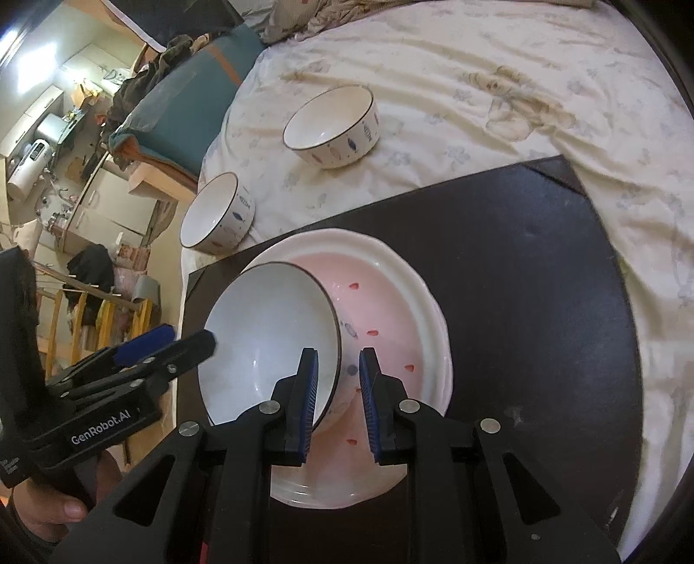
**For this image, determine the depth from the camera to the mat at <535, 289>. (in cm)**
approx. 14.1 cm

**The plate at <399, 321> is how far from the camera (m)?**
approx. 0.156 m

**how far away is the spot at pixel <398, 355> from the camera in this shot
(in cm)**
approx. 15.4 cm

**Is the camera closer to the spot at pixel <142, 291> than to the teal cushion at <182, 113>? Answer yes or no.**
no

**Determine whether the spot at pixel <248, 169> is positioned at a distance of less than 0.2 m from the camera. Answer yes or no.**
no

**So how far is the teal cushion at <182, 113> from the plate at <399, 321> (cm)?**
approx. 57.8 cm

